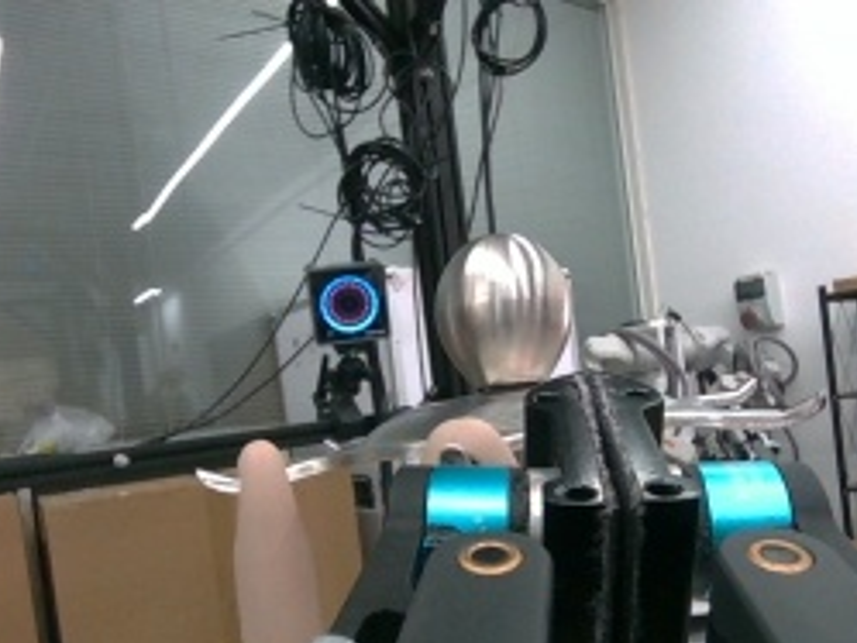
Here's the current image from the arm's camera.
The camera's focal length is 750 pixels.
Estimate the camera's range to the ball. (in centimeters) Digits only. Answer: 16.6
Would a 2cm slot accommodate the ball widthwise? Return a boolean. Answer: False
